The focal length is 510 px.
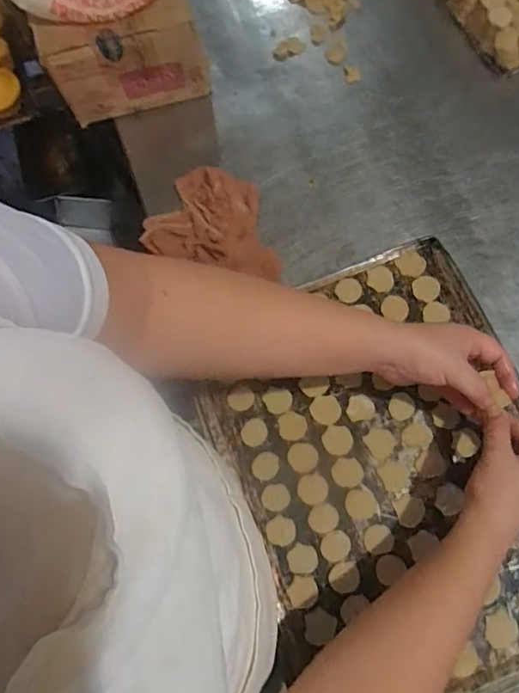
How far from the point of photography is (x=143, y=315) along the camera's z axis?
0.397 m

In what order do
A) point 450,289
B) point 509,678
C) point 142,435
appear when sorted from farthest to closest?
point 450,289 > point 509,678 > point 142,435

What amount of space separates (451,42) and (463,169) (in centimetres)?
21.1

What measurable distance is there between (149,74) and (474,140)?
438mm

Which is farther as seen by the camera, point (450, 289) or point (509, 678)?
point (450, 289)

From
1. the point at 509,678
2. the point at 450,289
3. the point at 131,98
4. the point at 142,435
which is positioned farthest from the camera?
the point at 131,98

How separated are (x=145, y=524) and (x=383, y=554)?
351 mm

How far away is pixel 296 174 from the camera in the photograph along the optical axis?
27.48 inches

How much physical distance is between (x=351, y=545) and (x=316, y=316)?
250 mm

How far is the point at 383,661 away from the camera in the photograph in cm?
34.1

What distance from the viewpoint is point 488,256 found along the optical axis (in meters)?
0.624

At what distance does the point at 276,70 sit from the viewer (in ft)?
2.444

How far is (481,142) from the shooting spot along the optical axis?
2.232 ft

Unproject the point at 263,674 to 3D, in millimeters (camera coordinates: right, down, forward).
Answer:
(5, 252, 384)

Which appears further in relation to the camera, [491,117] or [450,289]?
[491,117]

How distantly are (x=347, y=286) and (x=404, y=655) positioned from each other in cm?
39.0

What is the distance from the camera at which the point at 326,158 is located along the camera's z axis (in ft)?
2.308

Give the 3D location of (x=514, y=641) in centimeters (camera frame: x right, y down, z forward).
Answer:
(24.7, 28.7, 45.4)

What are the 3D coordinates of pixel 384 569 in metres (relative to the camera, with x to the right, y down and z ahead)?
(0.130, 0.230, 0.503)

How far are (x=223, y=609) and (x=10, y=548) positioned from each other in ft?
0.519

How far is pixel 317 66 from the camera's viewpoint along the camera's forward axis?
0.743 m

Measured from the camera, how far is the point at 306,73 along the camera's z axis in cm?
74.1

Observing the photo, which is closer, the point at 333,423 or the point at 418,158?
the point at 333,423
